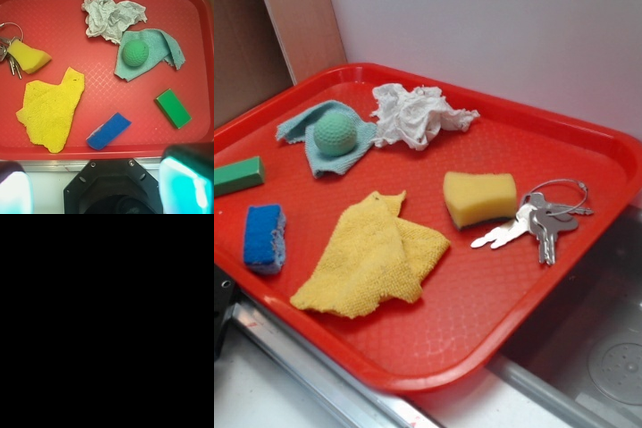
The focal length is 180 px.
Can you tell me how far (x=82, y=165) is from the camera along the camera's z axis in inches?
11.14

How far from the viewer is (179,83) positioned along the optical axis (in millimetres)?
304

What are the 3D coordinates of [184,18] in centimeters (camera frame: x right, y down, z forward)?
(13.8, -15.8, 31.4)

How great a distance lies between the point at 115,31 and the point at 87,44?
0.171 feet

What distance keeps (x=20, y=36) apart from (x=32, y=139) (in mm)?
178

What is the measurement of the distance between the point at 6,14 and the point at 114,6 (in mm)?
194

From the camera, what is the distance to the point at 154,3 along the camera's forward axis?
1.027 ft

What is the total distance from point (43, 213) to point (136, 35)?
32.9 centimetres

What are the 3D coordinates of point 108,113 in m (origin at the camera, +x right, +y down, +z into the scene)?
(0.002, 0.010, 0.293)

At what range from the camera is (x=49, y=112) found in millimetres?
279

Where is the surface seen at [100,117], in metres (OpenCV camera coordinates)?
(-0.010, 0.018, 0.292)

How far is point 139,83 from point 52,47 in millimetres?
159

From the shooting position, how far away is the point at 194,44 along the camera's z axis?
1.020ft

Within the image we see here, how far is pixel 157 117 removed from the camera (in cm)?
29.7

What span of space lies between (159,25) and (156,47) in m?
0.051

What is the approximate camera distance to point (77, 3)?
1.000 ft

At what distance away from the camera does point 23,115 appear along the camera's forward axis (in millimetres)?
277

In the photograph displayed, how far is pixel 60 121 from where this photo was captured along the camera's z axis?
0.918ft
